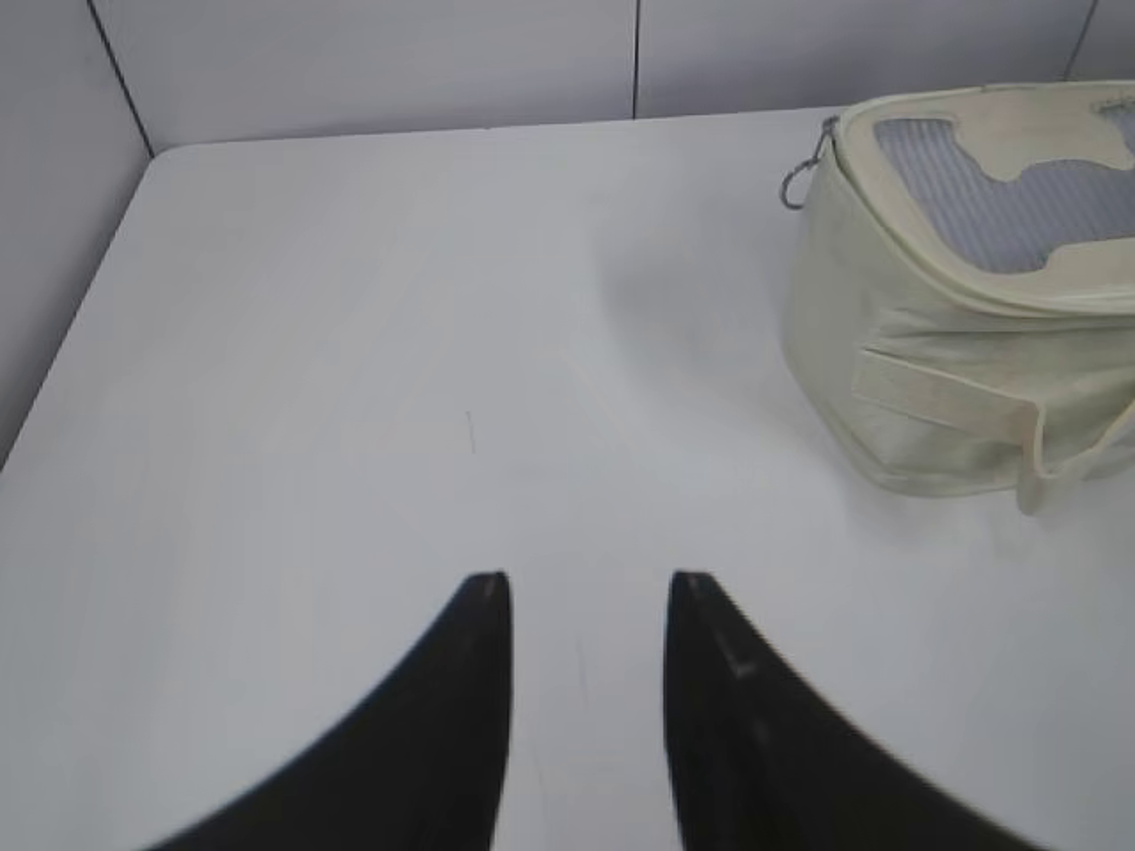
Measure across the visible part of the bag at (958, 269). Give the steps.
Physical span ≈ 20.5 cm
Edges: (958, 91), (958, 493)
Span in the image = 493 - 91 = 402 px
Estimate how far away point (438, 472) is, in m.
0.47
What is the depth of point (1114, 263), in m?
0.36
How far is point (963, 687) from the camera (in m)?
0.39
